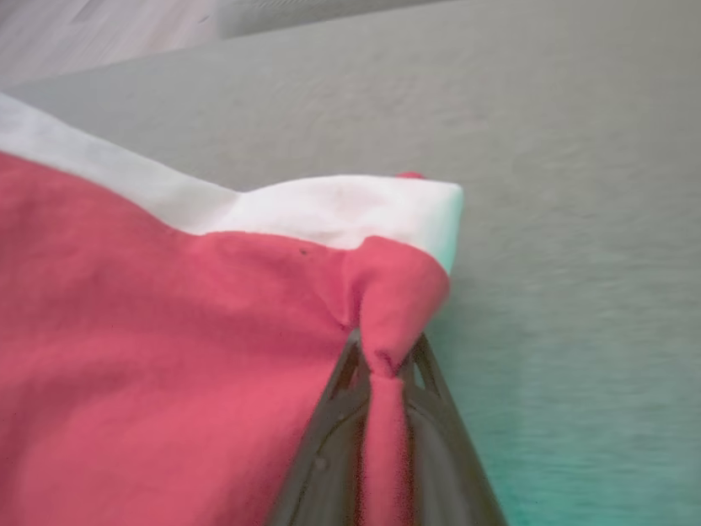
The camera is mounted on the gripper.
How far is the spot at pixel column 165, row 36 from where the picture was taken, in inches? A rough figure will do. 50 in
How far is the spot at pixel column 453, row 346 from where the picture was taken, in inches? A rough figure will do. 5 in
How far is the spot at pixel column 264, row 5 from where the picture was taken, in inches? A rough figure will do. 16 in
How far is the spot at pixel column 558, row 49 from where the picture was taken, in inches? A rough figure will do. 8 in
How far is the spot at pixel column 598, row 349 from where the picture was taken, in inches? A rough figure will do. 4 in
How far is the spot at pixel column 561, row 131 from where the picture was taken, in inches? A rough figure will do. 6 in
